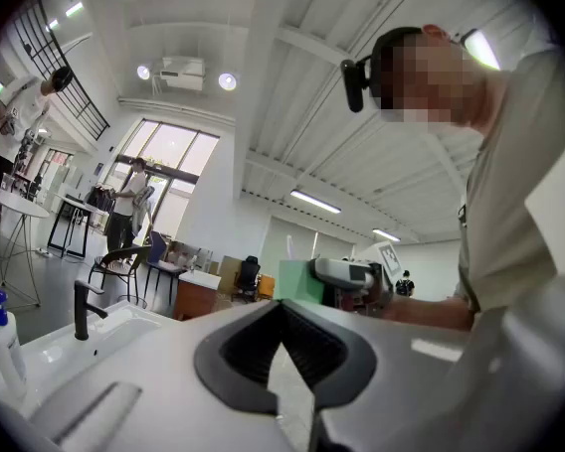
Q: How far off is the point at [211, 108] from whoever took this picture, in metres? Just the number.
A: 3.843
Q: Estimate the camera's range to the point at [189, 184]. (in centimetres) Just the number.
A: 398.2
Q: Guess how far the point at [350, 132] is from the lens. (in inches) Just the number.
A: 66.7
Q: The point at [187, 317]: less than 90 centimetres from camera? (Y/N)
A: N
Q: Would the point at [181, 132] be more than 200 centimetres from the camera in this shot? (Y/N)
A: Y
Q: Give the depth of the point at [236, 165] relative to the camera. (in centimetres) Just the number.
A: 263.9
